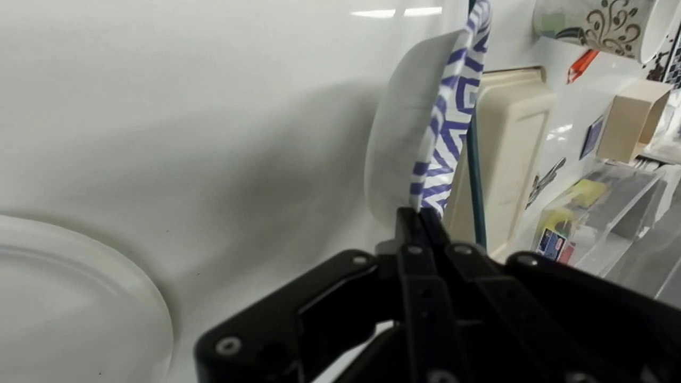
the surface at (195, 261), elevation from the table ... 0 millimeters
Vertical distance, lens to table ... 217 millimeters
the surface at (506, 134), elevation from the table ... 74 millimeters
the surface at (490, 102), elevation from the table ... 58 millimeters
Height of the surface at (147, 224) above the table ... 0 millimeters
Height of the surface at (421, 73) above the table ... 112 millimeters
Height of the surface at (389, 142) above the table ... 110 millimeters
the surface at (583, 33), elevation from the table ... 57 millimeters
